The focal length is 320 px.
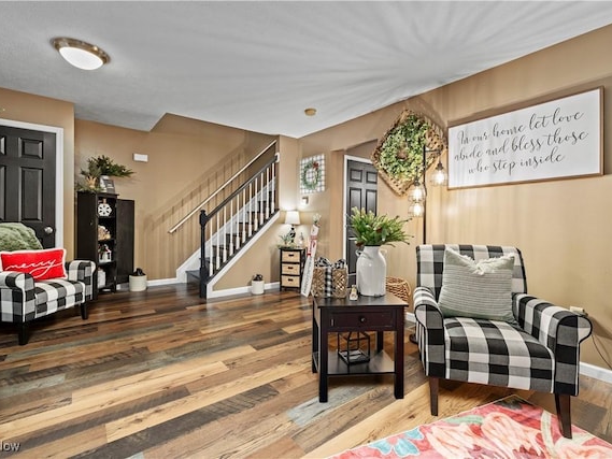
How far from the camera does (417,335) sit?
2.39 meters

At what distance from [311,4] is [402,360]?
2346 millimetres

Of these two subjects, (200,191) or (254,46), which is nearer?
(254,46)

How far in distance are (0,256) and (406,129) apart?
4296 millimetres

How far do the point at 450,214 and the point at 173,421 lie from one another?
114 inches

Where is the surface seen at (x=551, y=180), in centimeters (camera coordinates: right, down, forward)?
(193, -39, 252)

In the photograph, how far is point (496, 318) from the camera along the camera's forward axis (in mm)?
2061

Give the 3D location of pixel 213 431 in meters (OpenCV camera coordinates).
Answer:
(-0.48, 1.05, 1.66)

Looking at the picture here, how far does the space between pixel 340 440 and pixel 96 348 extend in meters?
2.18

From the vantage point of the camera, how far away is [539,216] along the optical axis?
2605mm

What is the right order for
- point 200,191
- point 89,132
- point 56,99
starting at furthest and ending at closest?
point 200,191
point 89,132
point 56,99

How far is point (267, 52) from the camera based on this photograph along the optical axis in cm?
266

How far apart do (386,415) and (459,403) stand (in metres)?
0.49

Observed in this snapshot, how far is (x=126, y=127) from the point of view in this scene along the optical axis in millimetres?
4866

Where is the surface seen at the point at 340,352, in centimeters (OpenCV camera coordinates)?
(26, 92, 240)

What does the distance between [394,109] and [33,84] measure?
3931 millimetres

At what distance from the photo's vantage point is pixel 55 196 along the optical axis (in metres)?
3.85

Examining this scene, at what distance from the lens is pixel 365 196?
5262 millimetres

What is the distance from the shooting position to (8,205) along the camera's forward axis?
3.56 m

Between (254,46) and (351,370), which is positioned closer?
(351,370)

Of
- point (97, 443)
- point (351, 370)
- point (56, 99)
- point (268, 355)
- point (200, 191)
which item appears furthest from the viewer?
point (200, 191)

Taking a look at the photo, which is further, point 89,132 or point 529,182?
point 89,132

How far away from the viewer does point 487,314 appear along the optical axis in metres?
2.07
